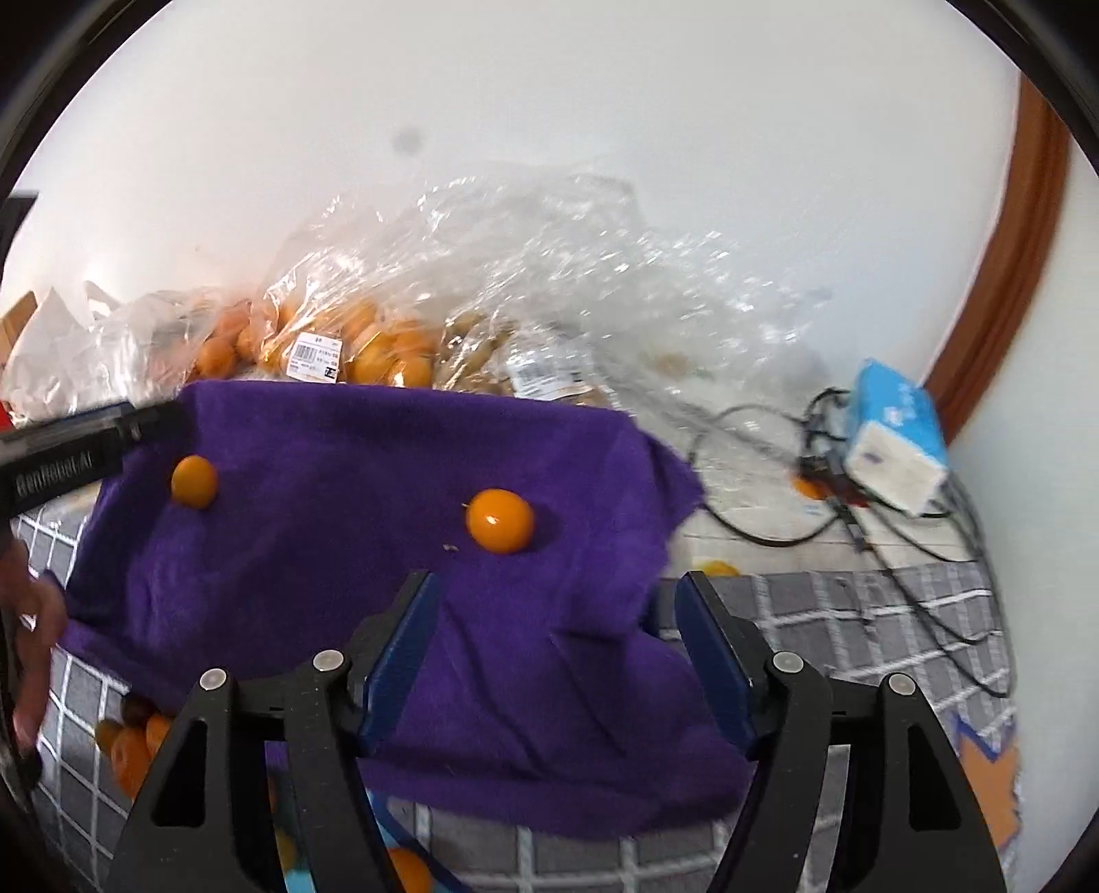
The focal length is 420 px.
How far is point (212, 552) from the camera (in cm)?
17.9
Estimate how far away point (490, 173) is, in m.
0.267
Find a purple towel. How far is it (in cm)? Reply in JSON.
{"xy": [551, 717], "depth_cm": 15.7}
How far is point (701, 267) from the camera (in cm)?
25.0
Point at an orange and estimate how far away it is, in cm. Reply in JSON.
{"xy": [498, 516], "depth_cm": 19.7}
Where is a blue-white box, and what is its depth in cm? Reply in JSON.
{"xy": [894, 435], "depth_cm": 24.7}
